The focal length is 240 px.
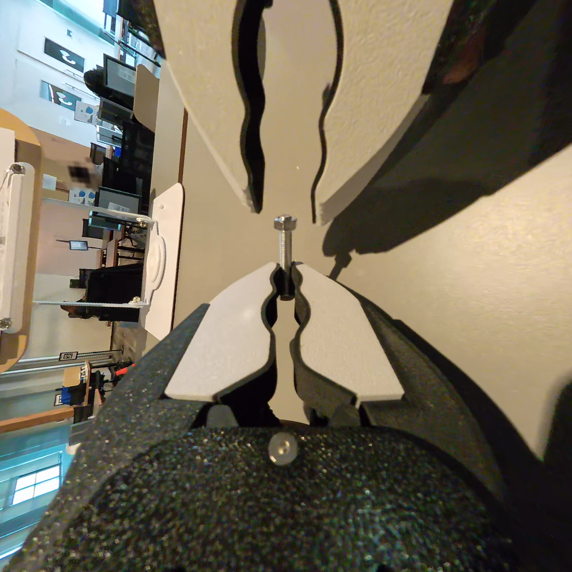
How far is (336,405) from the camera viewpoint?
67mm

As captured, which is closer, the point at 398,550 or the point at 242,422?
the point at 398,550

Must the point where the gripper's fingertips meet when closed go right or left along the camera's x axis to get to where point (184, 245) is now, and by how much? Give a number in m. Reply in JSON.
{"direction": "left", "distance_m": 0.133}

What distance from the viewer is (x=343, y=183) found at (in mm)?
81

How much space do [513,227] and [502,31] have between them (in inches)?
2.96

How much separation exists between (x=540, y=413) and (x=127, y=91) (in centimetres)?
280.8

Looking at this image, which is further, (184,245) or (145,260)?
(145,260)

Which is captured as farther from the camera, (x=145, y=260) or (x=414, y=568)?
(x=145, y=260)

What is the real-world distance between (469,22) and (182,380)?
10.7 centimetres

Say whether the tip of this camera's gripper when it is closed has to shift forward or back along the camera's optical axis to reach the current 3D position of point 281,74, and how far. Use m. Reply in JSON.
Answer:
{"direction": "forward", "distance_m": 0.043}

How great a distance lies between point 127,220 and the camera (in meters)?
2.016

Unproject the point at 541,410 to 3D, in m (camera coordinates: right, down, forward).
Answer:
(0.082, 0.040, 0.077)

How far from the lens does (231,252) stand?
22.4 centimetres

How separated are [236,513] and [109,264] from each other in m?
4.331

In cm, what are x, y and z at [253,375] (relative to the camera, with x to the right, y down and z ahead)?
(-0.9, 2.6, 6.9)

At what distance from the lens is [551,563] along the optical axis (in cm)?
7.3

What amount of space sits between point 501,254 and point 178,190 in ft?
1.163

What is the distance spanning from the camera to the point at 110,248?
361.6 cm

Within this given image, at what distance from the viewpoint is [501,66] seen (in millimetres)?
90

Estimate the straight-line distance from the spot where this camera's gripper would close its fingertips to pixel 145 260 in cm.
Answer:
37.9

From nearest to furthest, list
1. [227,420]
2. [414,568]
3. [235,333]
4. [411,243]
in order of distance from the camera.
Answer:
[414,568] → [227,420] → [235,333] → [411,243]

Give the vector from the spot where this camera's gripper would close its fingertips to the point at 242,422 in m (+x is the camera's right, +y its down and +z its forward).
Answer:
(-0.028, 0.098, 0.012)

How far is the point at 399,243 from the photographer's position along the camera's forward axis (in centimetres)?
11.3

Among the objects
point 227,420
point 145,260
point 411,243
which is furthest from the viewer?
point 145,260

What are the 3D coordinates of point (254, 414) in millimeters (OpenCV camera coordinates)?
(-22, 88, 163)

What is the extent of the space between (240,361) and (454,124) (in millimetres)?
126

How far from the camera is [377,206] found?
12.3cm
